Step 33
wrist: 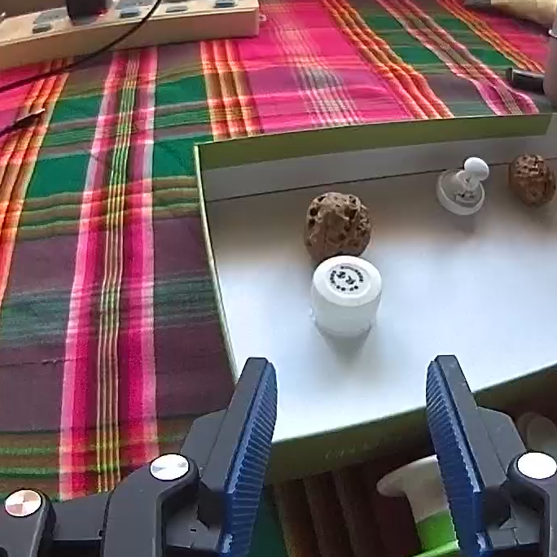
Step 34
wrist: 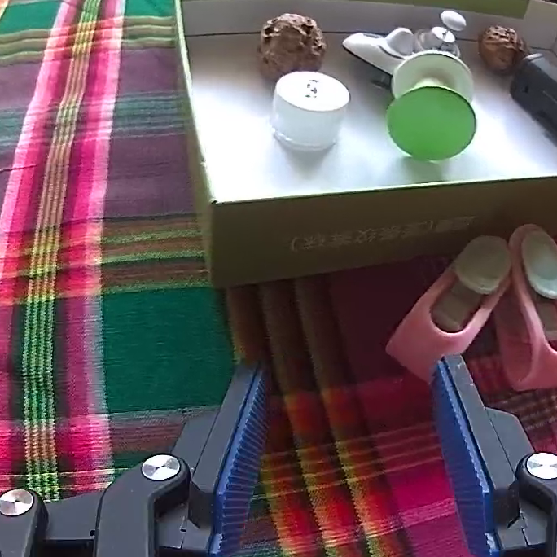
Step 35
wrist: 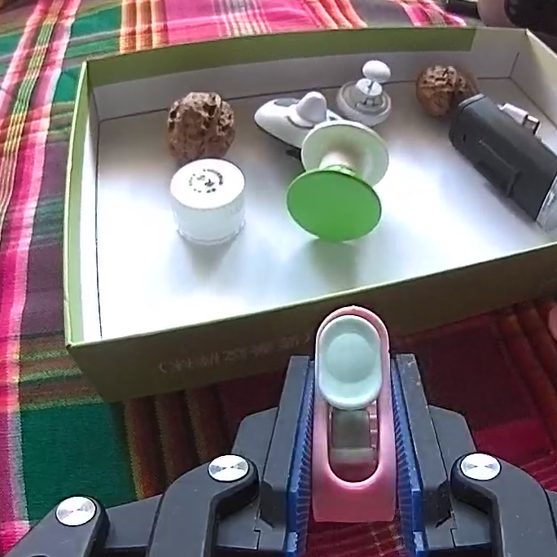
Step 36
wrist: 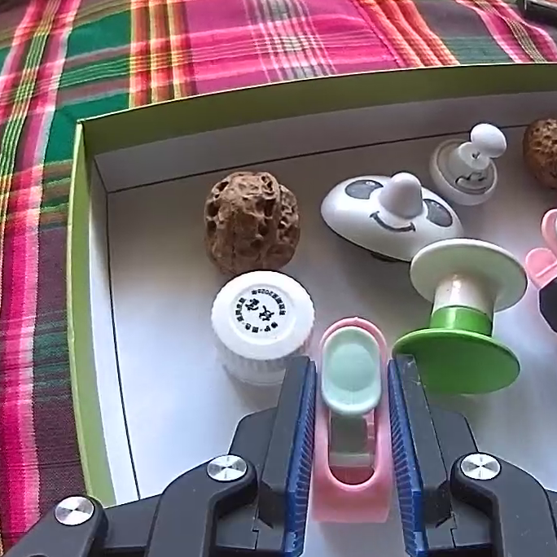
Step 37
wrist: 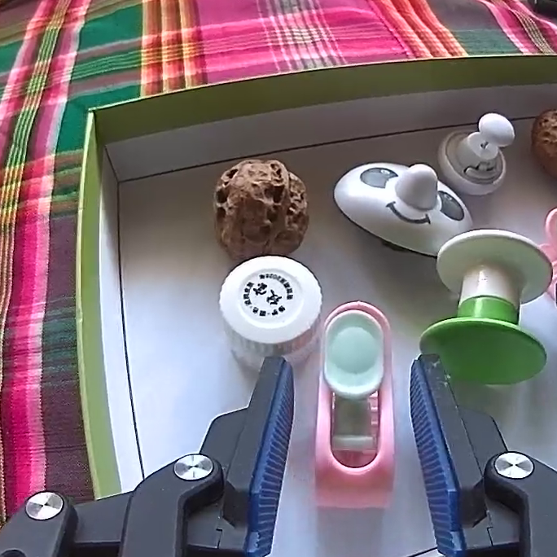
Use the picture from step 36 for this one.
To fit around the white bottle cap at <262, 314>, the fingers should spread one inch.
